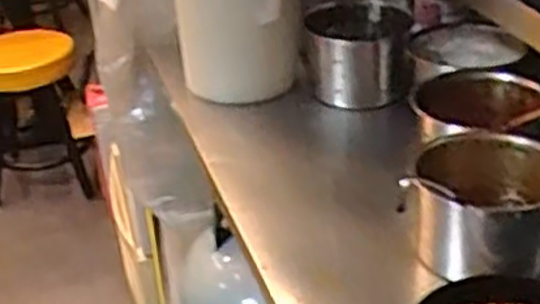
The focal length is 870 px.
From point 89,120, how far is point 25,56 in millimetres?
367

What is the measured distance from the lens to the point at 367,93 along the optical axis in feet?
4.157

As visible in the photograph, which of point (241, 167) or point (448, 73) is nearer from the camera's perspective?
point (448, 73)

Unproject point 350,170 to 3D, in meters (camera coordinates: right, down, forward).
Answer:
(0.109, 0.025, 1.195)

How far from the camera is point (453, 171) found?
0.936 meters

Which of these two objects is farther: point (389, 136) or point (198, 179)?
point (198, 179)

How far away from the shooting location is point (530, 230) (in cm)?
84.8

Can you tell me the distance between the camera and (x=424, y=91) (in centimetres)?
107.1

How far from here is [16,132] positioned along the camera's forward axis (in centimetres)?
274.8

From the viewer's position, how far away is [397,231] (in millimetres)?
1143

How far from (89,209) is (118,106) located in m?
1.077

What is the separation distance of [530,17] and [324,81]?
28.6 cm

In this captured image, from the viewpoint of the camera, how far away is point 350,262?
1158mm

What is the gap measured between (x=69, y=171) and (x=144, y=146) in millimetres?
1144

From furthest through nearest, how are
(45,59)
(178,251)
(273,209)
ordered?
1. (45,59)
2. (178,251)
3. (273,209)

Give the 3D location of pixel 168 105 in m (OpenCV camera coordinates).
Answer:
(-0.176, -0.081, 1.521)

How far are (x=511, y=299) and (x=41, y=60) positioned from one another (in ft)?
7.893

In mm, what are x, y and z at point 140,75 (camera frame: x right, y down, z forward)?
(-224, -132, 1509)

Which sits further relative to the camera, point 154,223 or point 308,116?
point 154,223

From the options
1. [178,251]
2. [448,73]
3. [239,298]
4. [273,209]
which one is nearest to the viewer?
[448,73]

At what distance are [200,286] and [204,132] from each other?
289 millimetres

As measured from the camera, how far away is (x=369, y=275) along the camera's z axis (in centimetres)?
114.7

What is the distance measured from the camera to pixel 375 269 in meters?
1.145
